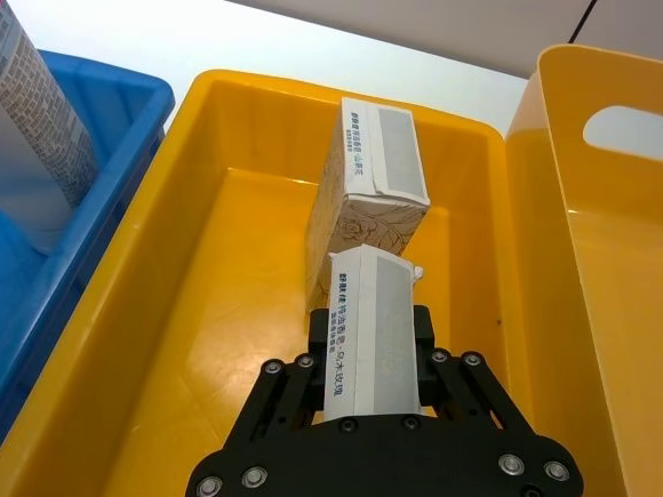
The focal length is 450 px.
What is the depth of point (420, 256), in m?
0.29
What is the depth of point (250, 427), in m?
0.13
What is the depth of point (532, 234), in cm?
20.1
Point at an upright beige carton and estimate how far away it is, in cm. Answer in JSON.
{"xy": [369, 320], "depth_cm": 15.0}
